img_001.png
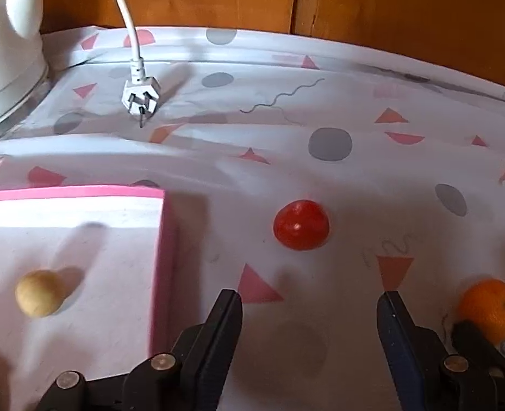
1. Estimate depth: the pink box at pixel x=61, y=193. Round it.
0.18 m
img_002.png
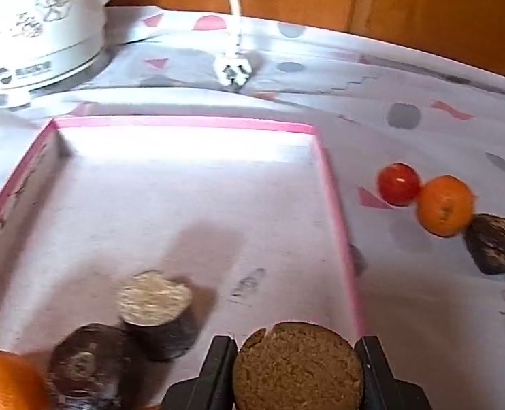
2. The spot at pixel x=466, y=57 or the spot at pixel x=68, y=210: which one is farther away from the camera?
The spot at pixel x=466, y=57
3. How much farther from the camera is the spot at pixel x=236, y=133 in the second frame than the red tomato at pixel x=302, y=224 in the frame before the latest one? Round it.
0.11 m
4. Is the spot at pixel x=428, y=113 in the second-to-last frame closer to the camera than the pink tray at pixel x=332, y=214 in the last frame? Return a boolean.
False
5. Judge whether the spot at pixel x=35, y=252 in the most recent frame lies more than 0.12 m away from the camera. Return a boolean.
True
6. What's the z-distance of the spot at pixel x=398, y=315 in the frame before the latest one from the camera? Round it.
0.10 m
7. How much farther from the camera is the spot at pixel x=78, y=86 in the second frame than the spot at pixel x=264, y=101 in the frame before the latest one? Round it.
0.10 m
